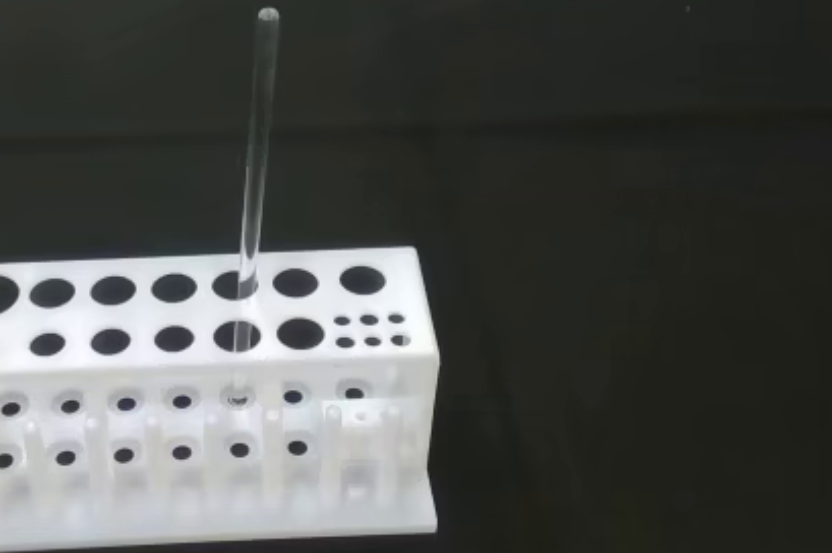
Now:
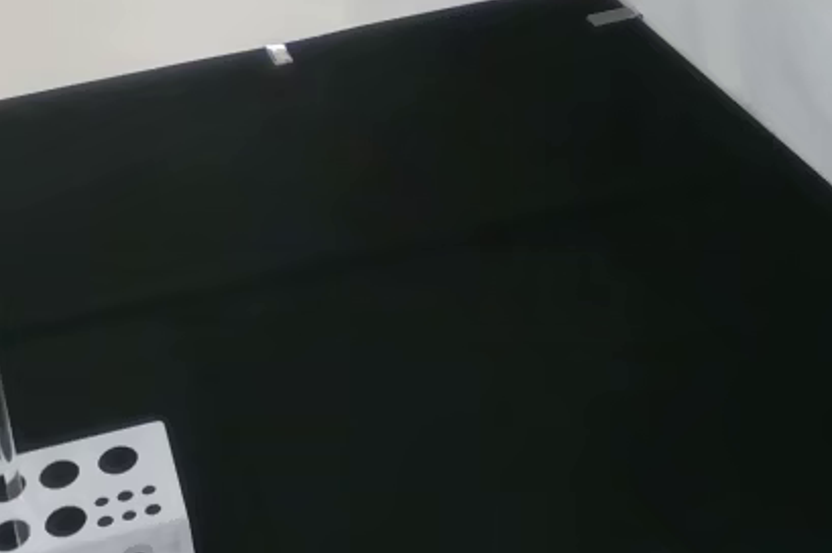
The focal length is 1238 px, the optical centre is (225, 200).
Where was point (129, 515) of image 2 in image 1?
[372, 341]
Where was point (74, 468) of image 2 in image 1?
[312, 280]
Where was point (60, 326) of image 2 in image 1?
[283, 135]
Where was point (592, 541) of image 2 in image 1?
out of view
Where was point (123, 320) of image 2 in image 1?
[353, 141]
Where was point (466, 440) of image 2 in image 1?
[743, 339]
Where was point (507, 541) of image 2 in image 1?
[784, 458]
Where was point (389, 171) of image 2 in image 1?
[671, 33]
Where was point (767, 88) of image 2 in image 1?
out of view
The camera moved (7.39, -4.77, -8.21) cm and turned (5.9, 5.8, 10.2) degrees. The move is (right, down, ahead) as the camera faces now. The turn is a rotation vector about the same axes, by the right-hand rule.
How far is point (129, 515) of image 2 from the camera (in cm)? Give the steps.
Match in image 1: (372, 341)
Lens distortion: small
Corrected for the turn = (372, 341) rotated by (-5.9, -5.8, -10.2) degrees = (282, 452)
Parallax in x = 282 - 129 = 153 px
Pixels from centre = 282 - 225 = 57 px
Depth = (focal length · move right - pixels from centre · move ahead) / parallax = (1238 · 7.39 - 57 · (-8.21)) / 153 = (9148.82 - (-467.97)) / 153 = 9616.79 / 153 = 62.9 cm
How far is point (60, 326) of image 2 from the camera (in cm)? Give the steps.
Match in image 1: (283, 135)
Lens distortion: small
Corrected for the turn = (283, 135) rotated by (-5.9, -5.8, -10.2) degrees = (157, 264)
Parallax in x = 157 - 60 = 97 px
Pixels from centre = 157 - 225 = -68 px
Depth = (focal length · move right - pixels from centre · move ahead) / parallax = (1238 · 7.39 - (-68) · (-8.21)) / 97 = (9148.82 - 558.28) / 97 = 8590.54 / 97 = 88.6 cm
